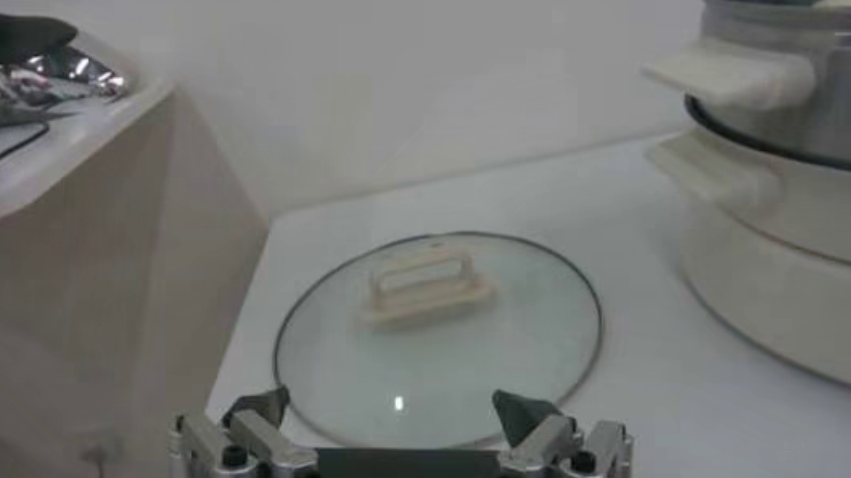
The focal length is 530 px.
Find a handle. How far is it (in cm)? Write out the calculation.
Pixel: (731, 74)
Edges: (660, 61), (813, 91)
Size in the image = √((813 − 660)² + (91 − 61)²) = 156 px
Real size ≈ 7.9 cm
Depth = focal length × real size ÷ size in the image = 530 × 7.9 ÷ 156 = 26.8 cm
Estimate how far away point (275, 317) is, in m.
0.53
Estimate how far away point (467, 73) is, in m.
0.64
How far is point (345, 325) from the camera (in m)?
0.49
